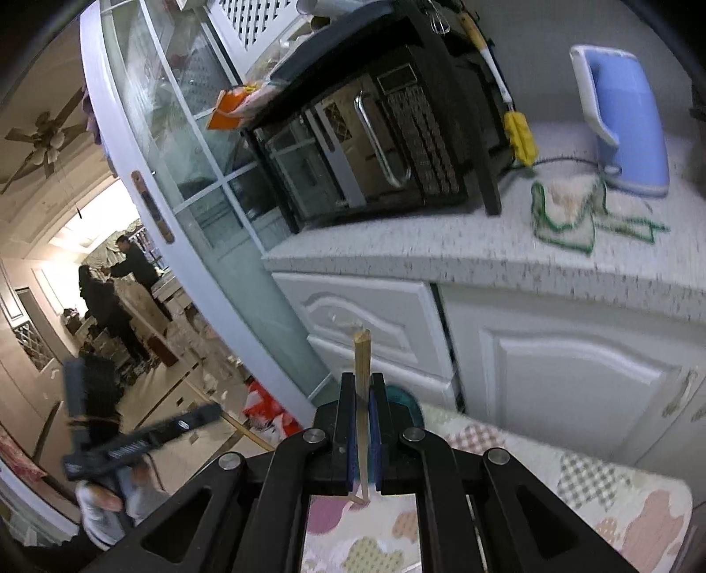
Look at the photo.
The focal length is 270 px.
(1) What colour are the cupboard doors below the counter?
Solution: The cupboard doors are white.
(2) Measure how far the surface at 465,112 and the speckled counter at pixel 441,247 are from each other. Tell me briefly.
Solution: About 0.183 m.
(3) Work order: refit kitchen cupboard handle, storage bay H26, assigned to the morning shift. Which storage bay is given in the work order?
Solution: Bay H26
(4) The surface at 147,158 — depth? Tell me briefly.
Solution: 0.442 m from the camera.
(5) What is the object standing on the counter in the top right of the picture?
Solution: It is an electric kettle or jug with a handle.
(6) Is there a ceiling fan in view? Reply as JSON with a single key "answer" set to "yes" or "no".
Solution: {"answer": "yes"}
